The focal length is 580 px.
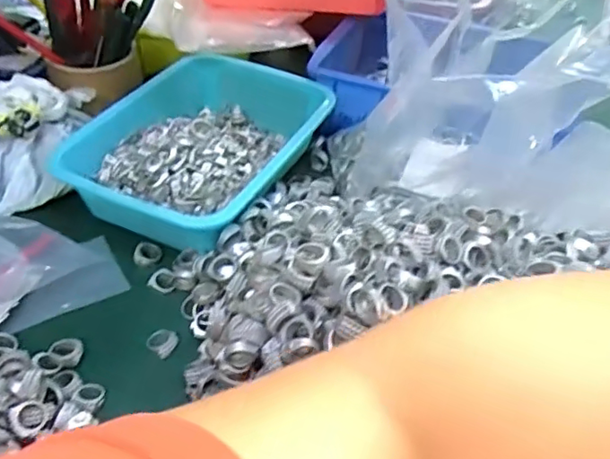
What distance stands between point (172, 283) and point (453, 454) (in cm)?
40.0

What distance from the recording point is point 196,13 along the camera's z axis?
737mm

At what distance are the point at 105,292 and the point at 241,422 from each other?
0.406 meters

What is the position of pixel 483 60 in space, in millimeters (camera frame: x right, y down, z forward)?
(152, -143, 499)

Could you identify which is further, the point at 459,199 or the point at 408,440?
the point at 459,199

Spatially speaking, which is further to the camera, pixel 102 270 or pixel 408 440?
pixel 102 270

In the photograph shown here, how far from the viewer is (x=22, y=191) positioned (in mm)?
560

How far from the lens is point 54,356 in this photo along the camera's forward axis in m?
0.445

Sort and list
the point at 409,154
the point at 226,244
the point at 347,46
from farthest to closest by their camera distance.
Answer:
the point at 347,46 > the point at 409,154 > the point at 226,244

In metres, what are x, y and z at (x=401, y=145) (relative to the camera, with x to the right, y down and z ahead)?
(0.096, -0.082, 0.578)

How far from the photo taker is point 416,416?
0.142m

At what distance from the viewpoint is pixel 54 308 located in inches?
19.61

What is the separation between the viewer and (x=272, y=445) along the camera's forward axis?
0.133 meters

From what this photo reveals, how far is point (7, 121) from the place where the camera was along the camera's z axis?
0.533 m

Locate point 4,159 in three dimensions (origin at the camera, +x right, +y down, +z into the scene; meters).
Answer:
(-0.292, -0.068, 0.563)

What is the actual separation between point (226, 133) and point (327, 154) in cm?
12.4

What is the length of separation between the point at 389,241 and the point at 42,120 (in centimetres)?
36.5

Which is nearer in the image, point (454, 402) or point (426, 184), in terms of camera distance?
point (454, 402)

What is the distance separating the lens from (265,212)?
51.1 cm

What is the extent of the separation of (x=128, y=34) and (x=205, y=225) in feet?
0.860

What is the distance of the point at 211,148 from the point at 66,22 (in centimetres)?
21.6

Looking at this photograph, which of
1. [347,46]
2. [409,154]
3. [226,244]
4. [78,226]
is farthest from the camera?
[347,46]

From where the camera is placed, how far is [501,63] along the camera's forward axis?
501 millimetres
